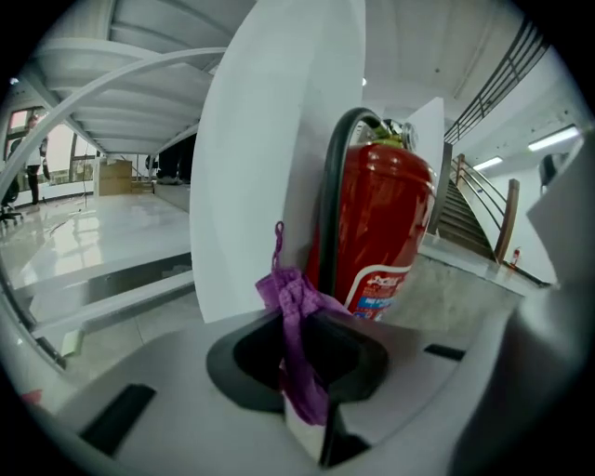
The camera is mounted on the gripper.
| measured depth of the red fire extinguisher at (386,233) (inches) | 4.0 |
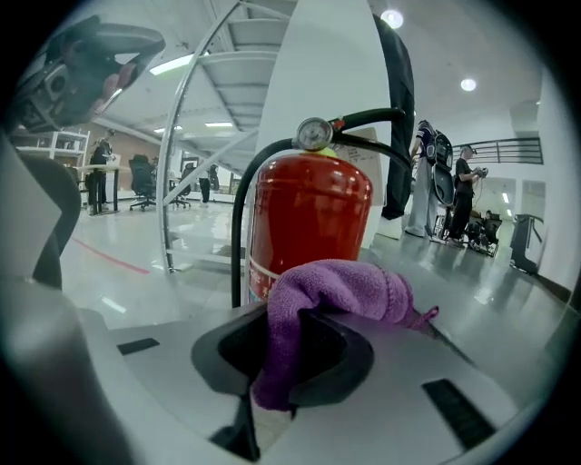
| measured depth of the cloth at (336,291) (inches) | 3.2 |
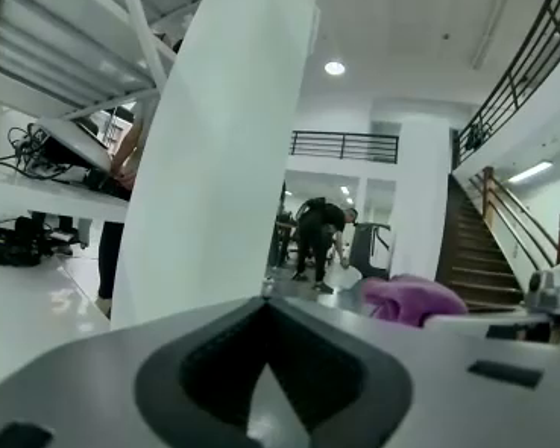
| measured depth of the spot at pixel (354,41) (inches) | 166.1 |
